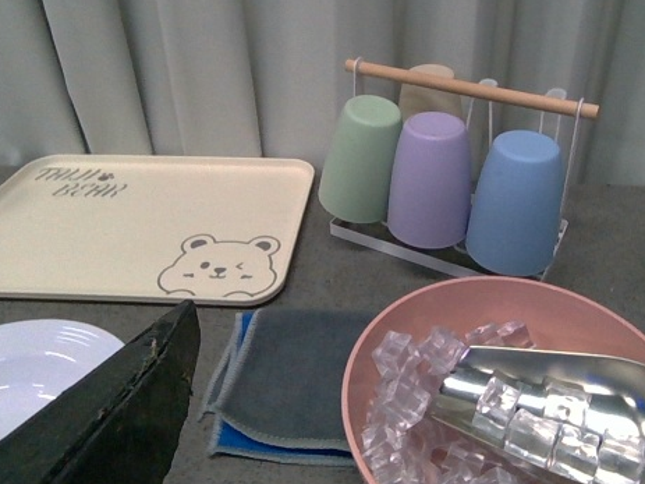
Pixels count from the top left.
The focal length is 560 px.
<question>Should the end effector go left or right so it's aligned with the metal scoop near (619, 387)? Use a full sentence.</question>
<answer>Compared with the jaws, the metal scoop near (619, 387) is off to the right.</answer>
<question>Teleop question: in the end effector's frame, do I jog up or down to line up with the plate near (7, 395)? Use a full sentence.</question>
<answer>In the tool frame, the vertical direction toward the plate near (7, 395) is down.</answer>
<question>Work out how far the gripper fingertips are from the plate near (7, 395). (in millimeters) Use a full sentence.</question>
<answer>The distance from the fingertips to the plate near (7, 395) is 445 mm.</answer>
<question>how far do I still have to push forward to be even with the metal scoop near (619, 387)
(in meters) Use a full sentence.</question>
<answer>Along where the gripper points, the separation between its tips and the metal scoop near (619, 387) is 0.139 m.</answer>
